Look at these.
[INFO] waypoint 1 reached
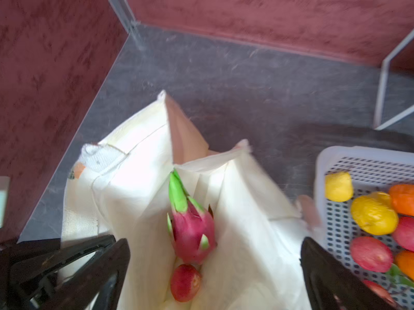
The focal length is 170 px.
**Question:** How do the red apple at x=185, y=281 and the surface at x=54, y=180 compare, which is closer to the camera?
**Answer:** The red apple at x=185, y=281

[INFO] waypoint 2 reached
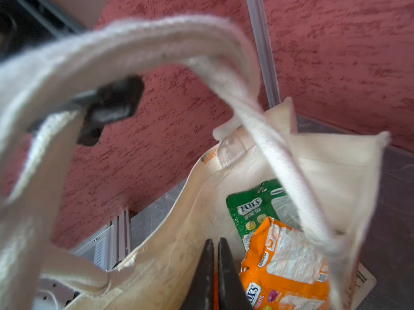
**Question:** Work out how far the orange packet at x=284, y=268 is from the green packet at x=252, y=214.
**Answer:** Roughly 7.1 cm

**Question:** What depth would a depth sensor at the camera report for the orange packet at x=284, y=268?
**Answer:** Roughly 20.7 cm

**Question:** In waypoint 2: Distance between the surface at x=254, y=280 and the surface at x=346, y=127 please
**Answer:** Roughly 52.8 cm

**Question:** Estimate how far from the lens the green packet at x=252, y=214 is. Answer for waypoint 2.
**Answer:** Roughly 25.8 cm

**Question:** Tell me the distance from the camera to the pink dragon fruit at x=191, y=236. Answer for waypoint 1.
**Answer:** Roughly 31.0 cm

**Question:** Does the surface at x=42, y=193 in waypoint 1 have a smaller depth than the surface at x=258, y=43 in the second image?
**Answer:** Yes

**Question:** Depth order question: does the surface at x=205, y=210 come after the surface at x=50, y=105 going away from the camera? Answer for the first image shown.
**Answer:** No

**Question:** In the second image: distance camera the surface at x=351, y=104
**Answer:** Roughly 46.5 cm

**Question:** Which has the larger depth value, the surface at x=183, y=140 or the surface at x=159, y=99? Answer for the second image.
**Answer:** The surface at x=183, y=140

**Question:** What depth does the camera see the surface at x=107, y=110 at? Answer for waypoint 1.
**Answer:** Roughly 52.1 cm

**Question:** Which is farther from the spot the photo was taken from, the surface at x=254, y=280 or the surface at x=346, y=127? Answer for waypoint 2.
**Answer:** The surface at x=346, y=127

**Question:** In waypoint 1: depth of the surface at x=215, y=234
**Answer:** Roughly 36.2 cm

